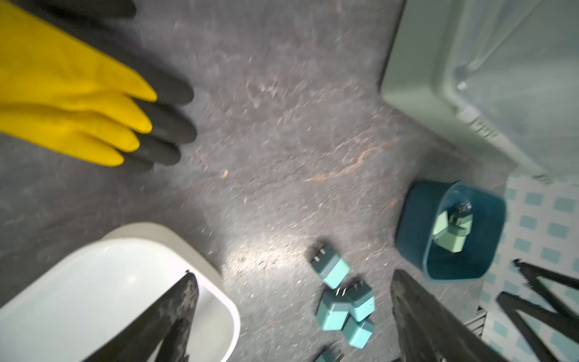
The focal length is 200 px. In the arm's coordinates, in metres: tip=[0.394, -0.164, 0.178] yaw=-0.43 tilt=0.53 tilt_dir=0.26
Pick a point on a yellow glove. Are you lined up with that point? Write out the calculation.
Yellow glove: at (69, 108)
Going straight down, the gripper lands at: (235, 203)
Offset right in the image ≈ -0.125 m
Offset up in the image ≈ 0.091 m
Image right, in the arm's axes = (cos(yaw), sin(yaw)) = (cos(-0.43), sin(-0.43)) = (0.909, -0.417)
Image up, in the arm's axes = (-sin(yaw), cos(yaw)) = (0.417, 0.909)
Move = offset right × image right + offset up × image up = -0.125 × (0.909, -0.417) + 0.091 × (0.417, 0.909) = (-0.076, 0.135) m
Target = tip + move = (0.394, -0.164) + (-0.076, 0.135) = (0.318, -0.029) m
Distance to move = √((-0.076)² + 0.135²) = 0.155 m
Lined up (within 0.02 m)? 0.155 ≥ 0.02, so no
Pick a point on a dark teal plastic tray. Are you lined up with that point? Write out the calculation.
Dark teal plastic tray: at (433, 198)
Going straight down, the gripper lands at: (235, 203)
Offset right in the image ≈ 0.303 m
Offset up in the image ≈ -0.016 m (measured in the arm's xy plane; from this camera angle, the point appears above the landing spot)
Image right, in the arm's axes = (cos(yaw), sin(yaw)) = (cos(-0.43), sin(-0.43)) = (0.909, -0.417)
Image up, in the arm's axes = (-sin(yaw), cos(yaw)) = (0.417, 0.909)
Move = offset right × image right + offset up × image up = 0.303 × (0.909, -0.417) + (-0.016) × (0.417, 0.909) = (0.269, -0.141) m
Target = tip + move = (0.394, -0.164) + (0.269, -0.141) = (0.663, -0.305) m
Distance to move = √(0.269² + (-0.141)²) = 0.304 m
Lined up (within 0.02 m)? 0.304 ≥ 0.02, so no
